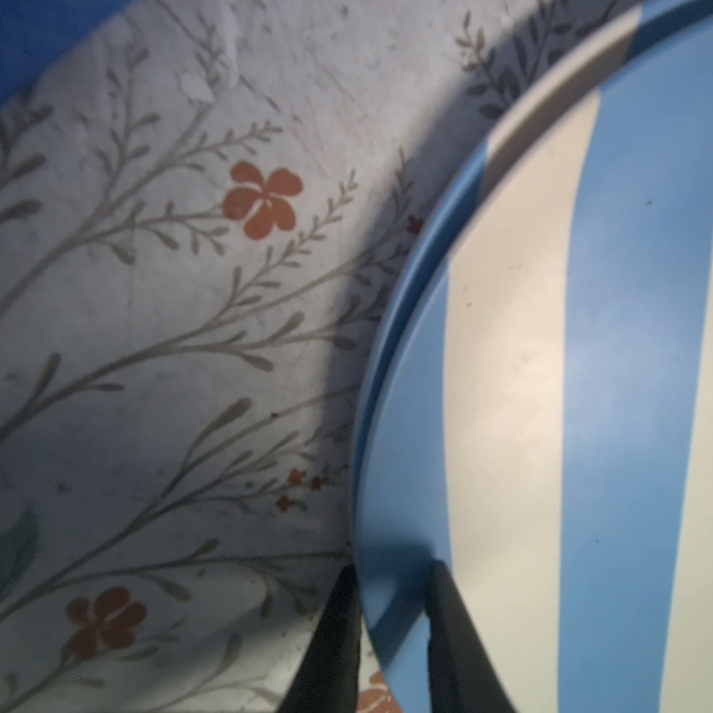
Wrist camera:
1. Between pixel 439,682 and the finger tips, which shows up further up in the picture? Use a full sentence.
In the picture, the finger tips appear further up.
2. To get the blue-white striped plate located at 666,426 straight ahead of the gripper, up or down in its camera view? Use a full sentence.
To point straight at the blue-white striped plate located at 666,426, the robot's hand shifts in its camera picture up.
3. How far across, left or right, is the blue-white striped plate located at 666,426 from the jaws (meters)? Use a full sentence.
The off-center distance of the blue-white striped plate located at 666,426 from the gripper centerline is 0.068 m to the right.
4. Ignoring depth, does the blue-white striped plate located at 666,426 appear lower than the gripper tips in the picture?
Nope.
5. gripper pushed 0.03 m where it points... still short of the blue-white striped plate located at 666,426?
Nope.
